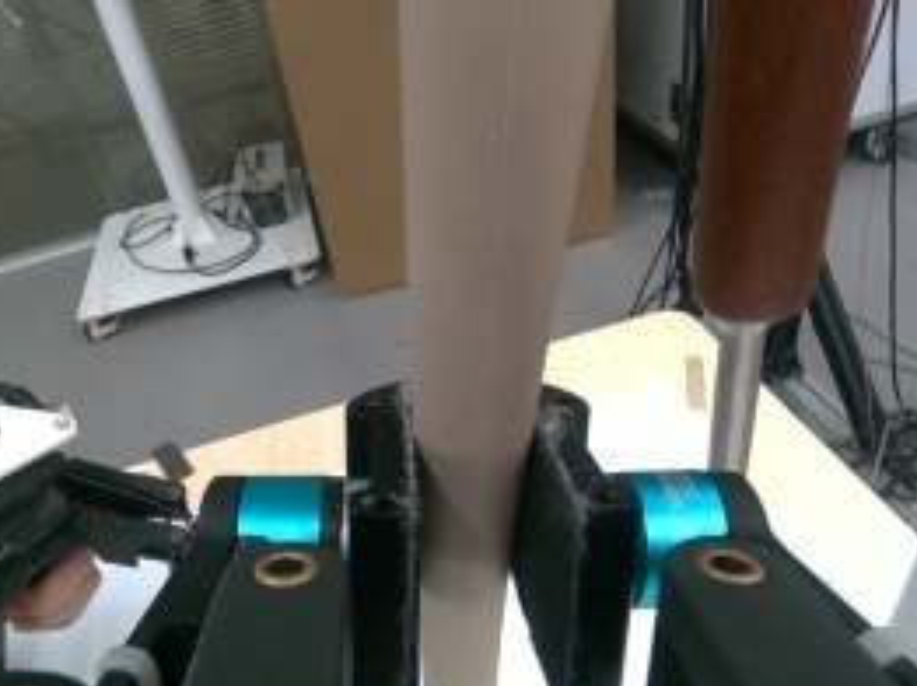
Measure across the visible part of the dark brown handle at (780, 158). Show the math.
True size ≈ 1.8 cm
Edges: (703, 152), (842, 164)
Size in the image = √((842 - 703)² + (164 - 152)²) = 140 px
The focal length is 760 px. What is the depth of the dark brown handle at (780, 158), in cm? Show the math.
Depth = focal length · true size / size in the image = 760 · 1.8 / 140 = 9.8 cm
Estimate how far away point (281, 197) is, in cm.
217.9
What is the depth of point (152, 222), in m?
2.36
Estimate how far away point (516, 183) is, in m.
0.07
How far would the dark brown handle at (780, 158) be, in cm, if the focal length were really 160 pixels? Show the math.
Depth = focal length · true size / size in the image = 160 · 1.8 / 140 = 2.1 cm
